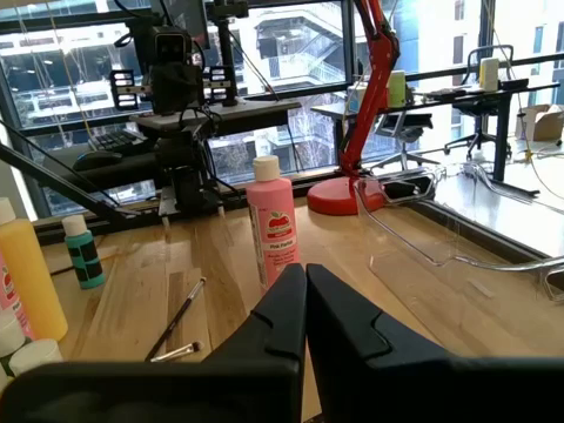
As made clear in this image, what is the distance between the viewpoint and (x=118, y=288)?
0.507 m

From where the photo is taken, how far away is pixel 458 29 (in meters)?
3.757

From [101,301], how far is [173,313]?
4.40 inches

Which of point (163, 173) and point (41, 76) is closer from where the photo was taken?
point (163, 173)

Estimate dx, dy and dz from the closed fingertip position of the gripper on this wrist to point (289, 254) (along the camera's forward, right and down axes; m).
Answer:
(0.310, 0.000, 0.028)

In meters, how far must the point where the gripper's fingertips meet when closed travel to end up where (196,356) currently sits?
0.296

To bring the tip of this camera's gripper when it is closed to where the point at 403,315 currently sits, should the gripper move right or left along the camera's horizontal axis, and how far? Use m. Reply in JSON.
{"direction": "right", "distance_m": 0.115}

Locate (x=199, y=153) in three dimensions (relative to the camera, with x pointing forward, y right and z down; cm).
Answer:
(71.6, -15.7, -10.9)

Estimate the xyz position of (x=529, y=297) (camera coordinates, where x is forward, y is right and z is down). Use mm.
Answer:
(393, 253, 89)

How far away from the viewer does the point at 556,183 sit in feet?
9.733

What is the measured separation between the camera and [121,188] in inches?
39.83

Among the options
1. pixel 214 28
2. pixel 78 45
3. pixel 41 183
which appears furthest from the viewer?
pixel 78 45

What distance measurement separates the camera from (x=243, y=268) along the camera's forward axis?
52.2 centimetres

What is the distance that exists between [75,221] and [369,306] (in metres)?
0.509

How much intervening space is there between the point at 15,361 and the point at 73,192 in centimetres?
52.6

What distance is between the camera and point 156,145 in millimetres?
705

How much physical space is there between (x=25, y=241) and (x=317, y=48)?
3.582 m

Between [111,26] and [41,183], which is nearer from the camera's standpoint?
[41,183]

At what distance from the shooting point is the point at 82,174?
0.950 m

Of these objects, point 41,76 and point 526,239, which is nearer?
point 526,239

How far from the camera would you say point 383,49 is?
1.740ft

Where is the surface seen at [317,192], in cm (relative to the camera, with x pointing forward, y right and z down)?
(71.4, 6.6, -3.6)

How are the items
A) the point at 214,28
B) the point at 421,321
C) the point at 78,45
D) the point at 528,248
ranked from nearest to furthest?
the point at 421,321, the point at 528,248, the point at 214,28, the point at 78,45

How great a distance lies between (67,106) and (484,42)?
4.006m

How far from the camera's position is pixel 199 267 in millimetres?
541

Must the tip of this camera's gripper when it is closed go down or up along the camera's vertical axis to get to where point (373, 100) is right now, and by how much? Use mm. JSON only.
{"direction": "up", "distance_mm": 190}

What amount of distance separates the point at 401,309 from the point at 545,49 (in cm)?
479.7
